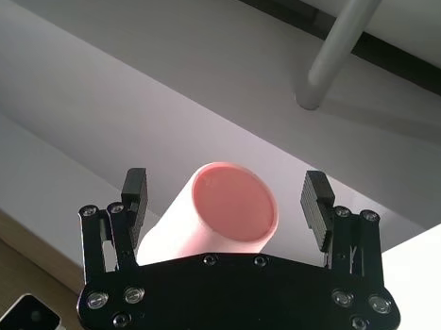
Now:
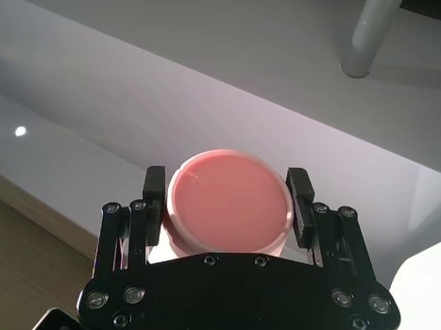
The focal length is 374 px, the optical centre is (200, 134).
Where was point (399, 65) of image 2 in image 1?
[345, 102]
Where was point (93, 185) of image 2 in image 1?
[42, 185]
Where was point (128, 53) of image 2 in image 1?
[101, 59]
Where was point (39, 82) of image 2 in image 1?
out of view
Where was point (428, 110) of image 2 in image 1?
[366, 145]
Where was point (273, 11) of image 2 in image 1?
[240, 39]
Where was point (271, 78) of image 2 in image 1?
[234, 100]
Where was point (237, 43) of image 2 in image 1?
[206, 64]
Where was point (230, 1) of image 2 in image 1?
[202, 24]
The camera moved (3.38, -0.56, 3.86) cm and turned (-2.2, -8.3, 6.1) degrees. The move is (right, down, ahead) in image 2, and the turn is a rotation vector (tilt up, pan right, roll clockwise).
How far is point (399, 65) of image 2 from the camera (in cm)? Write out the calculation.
Same point in image 1: (345, 102)
Lens distortion: small
Without the rotation = (345, 102) rotated by (2.2, 8.3, -6.1) degrees = (407, 65)
Parallax in x = 407 - 399 = 8 px, too small to triangulate
Estimated depth ≈ 67.7 cm
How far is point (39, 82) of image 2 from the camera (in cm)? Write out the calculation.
Same point in image 1: out of view, so can't triangulate
Estimated depth ≈ 109.8 cm
